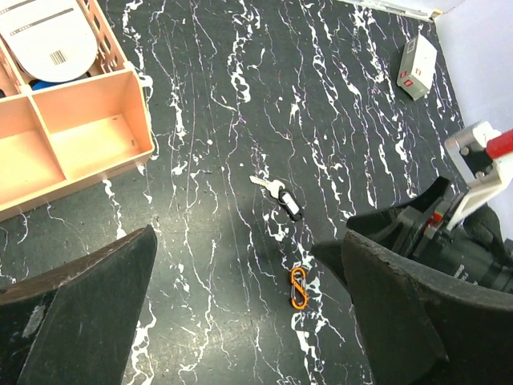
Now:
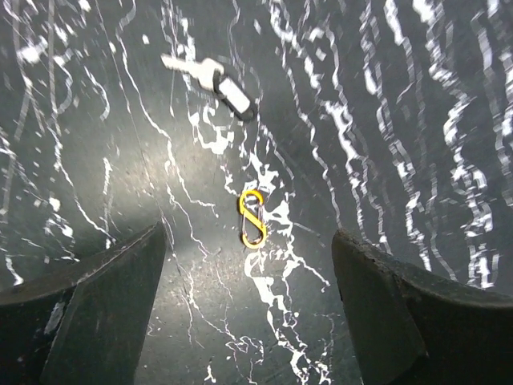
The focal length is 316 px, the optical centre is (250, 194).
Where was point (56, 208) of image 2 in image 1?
[181, 271]
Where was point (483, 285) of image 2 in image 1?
hidden
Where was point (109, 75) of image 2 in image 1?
[219, 186]
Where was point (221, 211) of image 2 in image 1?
[279, 281]
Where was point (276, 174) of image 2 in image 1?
[312, 257]
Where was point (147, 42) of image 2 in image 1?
[242, 167]
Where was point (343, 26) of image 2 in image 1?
[353, 162]
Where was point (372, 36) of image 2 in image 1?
[371, 169]
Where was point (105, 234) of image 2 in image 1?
[208, 291]
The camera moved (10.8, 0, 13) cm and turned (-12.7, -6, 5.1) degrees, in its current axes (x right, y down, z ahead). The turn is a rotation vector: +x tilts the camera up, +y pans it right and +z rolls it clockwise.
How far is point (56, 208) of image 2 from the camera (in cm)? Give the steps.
Same point in image 1: (181, 271)
Lens distortion: small
Corrected for the turn = (181, 271) rotated by (12.7, 6, -5.1) degrees = (220, 203)
Shift in x = 220 − 56 = 164 px
Pixels from centre = 220 − 250 = -30 px
Depth = (focal length × move right − pixels from centre × move ahead) ÷ shift = (316 × 10.8 − (-30) × 13) ÷ 164 = (3412.8 − (-390)) ÷ 164 = 3802.8 ÷ 164 = 23.2 cm
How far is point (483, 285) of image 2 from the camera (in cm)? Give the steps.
Same point in image 1: hidden, so can't triangulate
Estimated depth ≈ 38.2 cm
